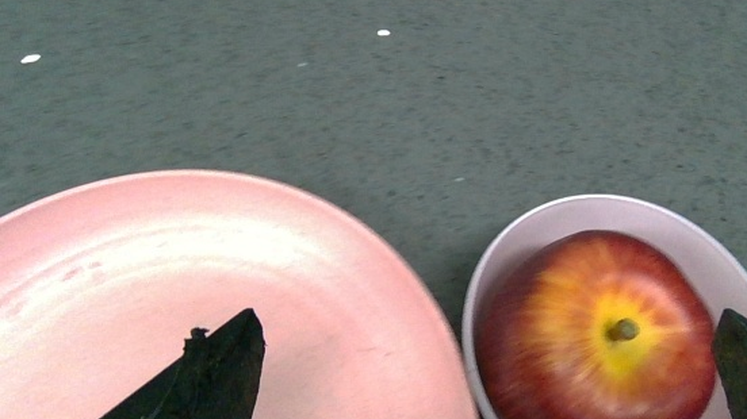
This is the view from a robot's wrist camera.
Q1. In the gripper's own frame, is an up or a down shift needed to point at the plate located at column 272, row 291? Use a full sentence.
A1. In the gripper's frame, pointing straight at the plate located at column 272, row 291 requires the gripper to move down.

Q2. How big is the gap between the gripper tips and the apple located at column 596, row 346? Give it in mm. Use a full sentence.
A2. The Euclidean distance from the gripper fingertips to the apple located at column 596, row 346 is 79 mm.

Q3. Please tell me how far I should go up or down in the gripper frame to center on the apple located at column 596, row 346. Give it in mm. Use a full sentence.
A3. For the arm to point straight at the apple located at column 596, row 346, its up/down shift in the end effector's frame is 47 mm down.

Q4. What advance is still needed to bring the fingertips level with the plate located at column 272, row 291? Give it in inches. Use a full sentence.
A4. Counting only the direction the gripper points, the plate located at column 272, row 291 is ahead of the jaw tips by 4.1 in.

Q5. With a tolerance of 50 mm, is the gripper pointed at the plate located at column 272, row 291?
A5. No.

